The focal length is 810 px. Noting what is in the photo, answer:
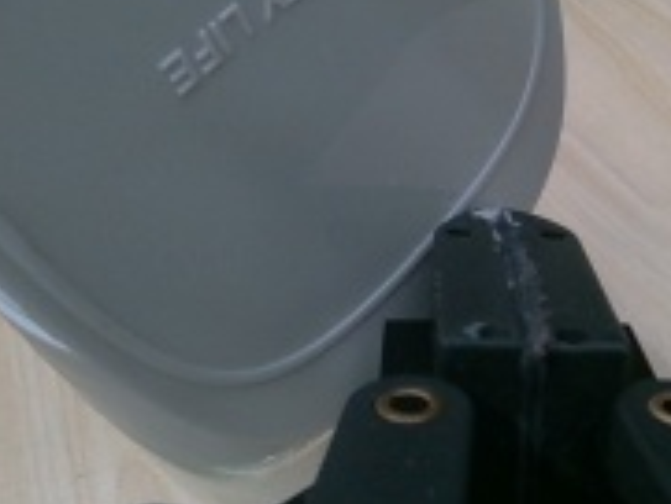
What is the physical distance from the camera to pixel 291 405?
4.15 inches

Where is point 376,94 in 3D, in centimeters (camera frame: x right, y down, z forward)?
(0.6, -2.1, 10.6)

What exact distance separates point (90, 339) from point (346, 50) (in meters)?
0.048

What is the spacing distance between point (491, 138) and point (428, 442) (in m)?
0.078

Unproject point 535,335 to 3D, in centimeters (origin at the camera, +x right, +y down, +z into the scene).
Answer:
(2.0, 0.8, 7.9)

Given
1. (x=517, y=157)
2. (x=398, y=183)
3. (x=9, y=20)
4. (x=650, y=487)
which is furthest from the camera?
(x=517, y=157)

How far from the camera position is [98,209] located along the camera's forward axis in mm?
83

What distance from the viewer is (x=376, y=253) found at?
0.113 meters

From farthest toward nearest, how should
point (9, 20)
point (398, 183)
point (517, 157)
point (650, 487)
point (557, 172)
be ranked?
point (557, 172) → point (517, 157) → point (398, 183) → point (9, 20) → point (650, 487)

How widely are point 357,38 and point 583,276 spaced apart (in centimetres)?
4.0

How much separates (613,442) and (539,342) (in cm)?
1.2

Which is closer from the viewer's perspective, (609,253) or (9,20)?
(9,20)

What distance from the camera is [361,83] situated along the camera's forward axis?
0.336 feet

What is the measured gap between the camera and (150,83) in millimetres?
83

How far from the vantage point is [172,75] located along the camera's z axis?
0.277ft

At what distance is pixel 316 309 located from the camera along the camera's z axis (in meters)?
0.105

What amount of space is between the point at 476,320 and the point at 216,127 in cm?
3.5

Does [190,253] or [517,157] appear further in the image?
[517,157]

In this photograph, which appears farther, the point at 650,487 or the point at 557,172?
the point at 557,172

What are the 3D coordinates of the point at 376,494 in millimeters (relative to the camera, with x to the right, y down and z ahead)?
(3, 18, 61)

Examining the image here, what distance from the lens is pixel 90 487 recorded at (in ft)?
0.719

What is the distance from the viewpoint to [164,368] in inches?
4.36
